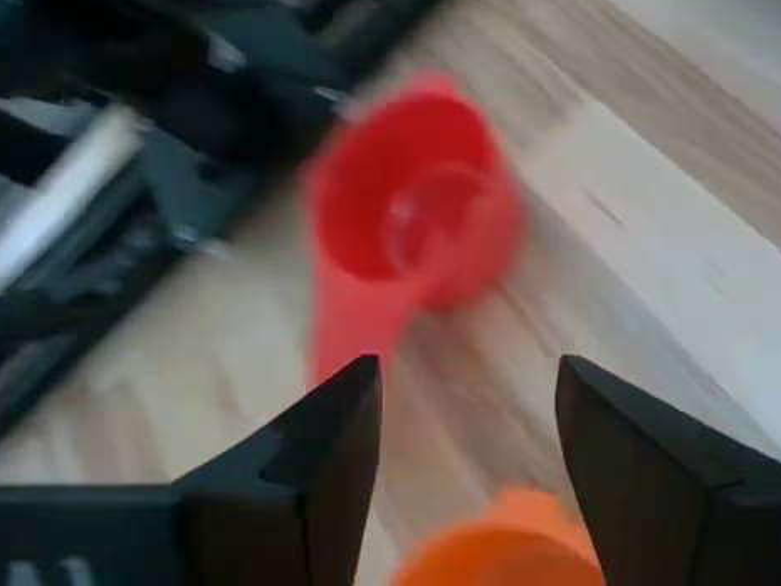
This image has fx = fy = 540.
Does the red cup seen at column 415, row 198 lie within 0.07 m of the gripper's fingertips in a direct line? No.
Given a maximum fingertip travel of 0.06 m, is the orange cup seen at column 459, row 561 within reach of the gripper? No.
